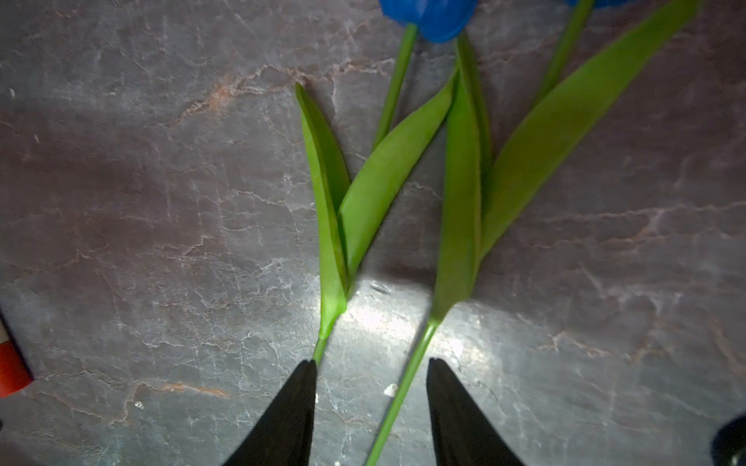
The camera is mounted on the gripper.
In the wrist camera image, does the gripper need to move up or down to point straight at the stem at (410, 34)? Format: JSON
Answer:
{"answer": "up"}
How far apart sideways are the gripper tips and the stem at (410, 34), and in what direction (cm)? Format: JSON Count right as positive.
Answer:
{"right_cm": 1.6}
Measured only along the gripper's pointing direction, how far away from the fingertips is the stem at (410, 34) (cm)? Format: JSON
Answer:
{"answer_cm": 6.6}
